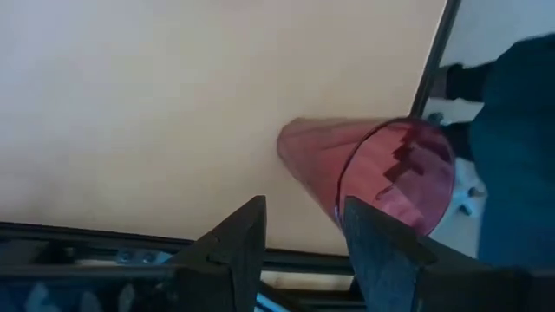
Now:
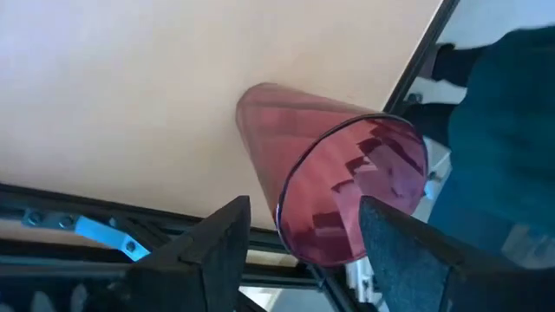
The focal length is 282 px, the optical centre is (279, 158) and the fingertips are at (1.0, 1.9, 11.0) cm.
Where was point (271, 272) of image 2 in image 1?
[332, 296]
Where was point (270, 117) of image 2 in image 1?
[312, 142]
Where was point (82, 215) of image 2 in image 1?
[162, 251]
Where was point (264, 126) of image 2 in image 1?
[308, 150]
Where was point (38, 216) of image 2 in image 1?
[128, 254]
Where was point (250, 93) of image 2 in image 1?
[286, 127]
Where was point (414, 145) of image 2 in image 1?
[444, 148]
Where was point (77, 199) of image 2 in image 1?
[155, 239]
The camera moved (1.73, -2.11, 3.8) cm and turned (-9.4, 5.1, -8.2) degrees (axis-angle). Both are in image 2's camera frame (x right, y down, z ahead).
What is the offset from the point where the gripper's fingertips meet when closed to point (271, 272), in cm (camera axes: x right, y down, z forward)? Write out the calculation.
In image 1: (332, 296)
Lens distortion: small
Corrected for the turn = (332, 296) rotated by (9.4, -5.1, 8.2) degrees = (288, 245)
Shift in y = 245 - 272 = -27 px
Pixels from centre = 245 - 158 = 87 px
Depth = (focal length × move down - pixels from centre × move ahead) / shift = (282 × (-2.11) - 87 × 3.8) / (-27) = (-595.02 - 330.6) / (-27) = -925.62 / (-27) = 34.3 cm
Right of the camera = (x - centre x) × depth / focal length = (271 - 279) × 34.3 / 282 = -1.0 cm
Down from the camera = (y - centre y) × depth / focal length = (272 - 158) × 34.3 / 282 = 13.9 cm
Offset = (right, down, depth) - fingertips = (-1.0, 13.9, 34.3) - (1.0, 1.9, 11.0) = (-2.0, 12.0, 23.3) cm
Would closing now pinch that exact spot? no
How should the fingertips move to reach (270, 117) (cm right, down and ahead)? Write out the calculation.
In image 1: (312, 142)
Lens distortion: small
Corrected for the turn = (312, 142) rotated by (9.4, -5.1, 8.2) degrees = (293, 98)
Shift in x = 293 - 270 = 23 px
Pixels from centre = 293 - 279 = 14 px
Depth = (focal length × move right - pixels from centre × move ahead) / shift = (282 × 1.73 - 14 × 3.8) / 23 = (487.86 - 53.2) / 23 = 434.66 / 23 = 18.9 cm
Right of the camera = (x - centre x) × depth / focal length = (270 - 279) × 18.9 / 282 = -0.6 cm
Down from the camera = (y - centre y) × depth / focal length = (117 - 158) × 18.9 / 282 = -2.7 cm
Offset = (right, down, depth) - fingertips = (-0.6, -2.7, 18.9) - (1.0, 1.9, 11.0) = (-1.6, -4.6, 7.9) cm
Would closing now pinch that exact spot? no
